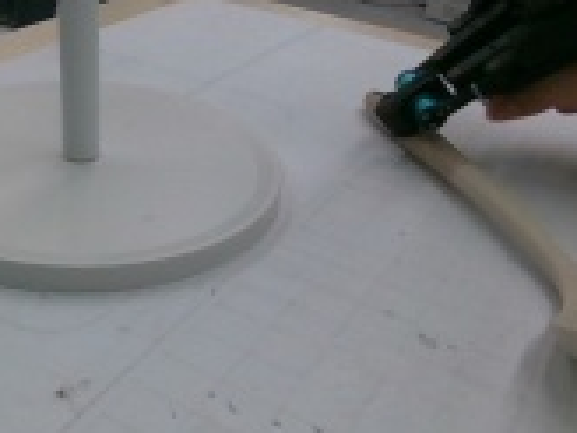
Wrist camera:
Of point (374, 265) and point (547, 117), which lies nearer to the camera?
Point (374, 265)
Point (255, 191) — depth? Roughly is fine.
15 inches
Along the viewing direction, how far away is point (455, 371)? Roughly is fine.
12 inches
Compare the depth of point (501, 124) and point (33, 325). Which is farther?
Point (501, 124)
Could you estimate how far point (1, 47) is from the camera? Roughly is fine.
22 inches
